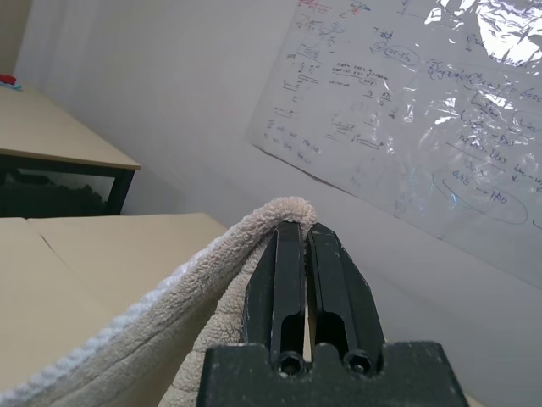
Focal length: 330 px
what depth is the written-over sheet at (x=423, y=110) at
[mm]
1115
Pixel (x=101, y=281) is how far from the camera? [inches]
25.8
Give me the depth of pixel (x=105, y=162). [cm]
135.5
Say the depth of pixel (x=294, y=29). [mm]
1321
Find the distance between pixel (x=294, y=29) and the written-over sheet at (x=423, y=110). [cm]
60.6
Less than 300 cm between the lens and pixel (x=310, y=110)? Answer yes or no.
yes
